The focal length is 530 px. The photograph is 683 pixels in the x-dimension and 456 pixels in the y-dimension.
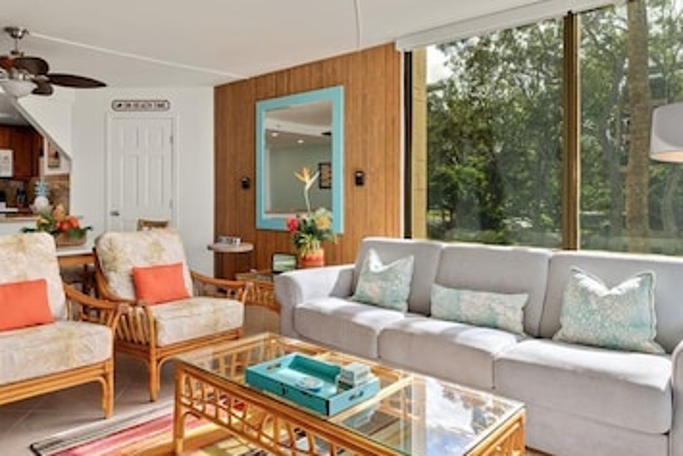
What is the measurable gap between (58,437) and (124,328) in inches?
30.2

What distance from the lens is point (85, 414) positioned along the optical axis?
2.76 metres

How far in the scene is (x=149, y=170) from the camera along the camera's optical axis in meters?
5.95

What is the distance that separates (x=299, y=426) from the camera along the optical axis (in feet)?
6.04

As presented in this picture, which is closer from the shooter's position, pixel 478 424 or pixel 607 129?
pixel 478 424

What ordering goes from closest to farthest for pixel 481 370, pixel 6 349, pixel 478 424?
pixel 478 424 < pixel 6 349 < pixel 481 370

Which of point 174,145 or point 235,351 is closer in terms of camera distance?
point 235,351

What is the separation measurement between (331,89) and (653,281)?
299 cm

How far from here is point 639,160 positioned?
3.64m

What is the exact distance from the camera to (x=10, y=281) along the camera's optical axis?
2.76m

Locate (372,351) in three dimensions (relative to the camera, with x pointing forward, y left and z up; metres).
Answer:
(3.22, -0.16, -0.72)

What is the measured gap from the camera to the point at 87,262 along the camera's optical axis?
3.90 metres

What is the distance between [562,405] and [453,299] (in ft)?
3.16

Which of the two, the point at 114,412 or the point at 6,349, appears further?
the point at 114,412

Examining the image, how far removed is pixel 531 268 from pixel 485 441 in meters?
1.70

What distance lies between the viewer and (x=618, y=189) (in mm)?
3698

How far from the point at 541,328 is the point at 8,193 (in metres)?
7.52

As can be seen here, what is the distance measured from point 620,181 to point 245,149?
3508 mm

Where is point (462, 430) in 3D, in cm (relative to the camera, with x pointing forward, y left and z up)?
(188, -38, -66)

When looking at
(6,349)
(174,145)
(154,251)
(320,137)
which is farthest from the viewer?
(174,145)

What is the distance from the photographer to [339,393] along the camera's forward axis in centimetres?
194

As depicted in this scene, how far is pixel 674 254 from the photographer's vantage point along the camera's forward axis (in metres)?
3.57

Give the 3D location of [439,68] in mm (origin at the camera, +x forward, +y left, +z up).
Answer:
(4437, -777, 1325)
